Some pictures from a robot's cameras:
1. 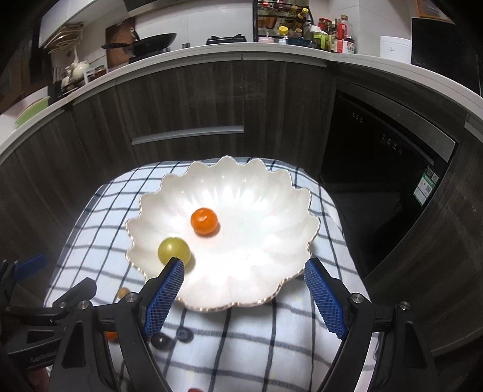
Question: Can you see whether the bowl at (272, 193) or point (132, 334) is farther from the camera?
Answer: The bowl at (272, 193).

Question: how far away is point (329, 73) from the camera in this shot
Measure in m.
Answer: ~0.588 metres.

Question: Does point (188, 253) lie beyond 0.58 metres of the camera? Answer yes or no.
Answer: No.

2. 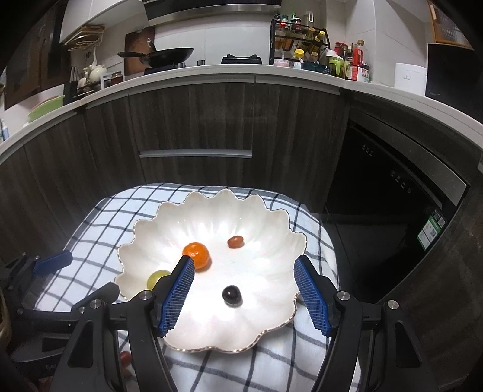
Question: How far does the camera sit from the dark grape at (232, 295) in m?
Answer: ~0.235 metres.

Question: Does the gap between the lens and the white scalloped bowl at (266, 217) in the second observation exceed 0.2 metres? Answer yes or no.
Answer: Yes.

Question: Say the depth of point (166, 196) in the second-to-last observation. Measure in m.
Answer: ~0.326 metres.

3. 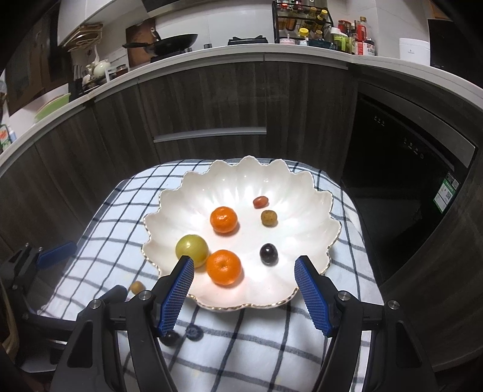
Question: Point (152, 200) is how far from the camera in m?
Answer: ~0.390 metres.

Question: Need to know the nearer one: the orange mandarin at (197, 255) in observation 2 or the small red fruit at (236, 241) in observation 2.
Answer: The orange mandarin.

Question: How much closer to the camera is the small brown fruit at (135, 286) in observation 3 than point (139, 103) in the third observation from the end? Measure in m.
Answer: 0.439 metres.

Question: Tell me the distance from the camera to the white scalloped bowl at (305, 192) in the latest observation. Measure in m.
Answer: ~0.301 metres.

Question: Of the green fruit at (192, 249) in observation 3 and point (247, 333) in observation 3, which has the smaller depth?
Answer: Point (247, 333) in observation 3.

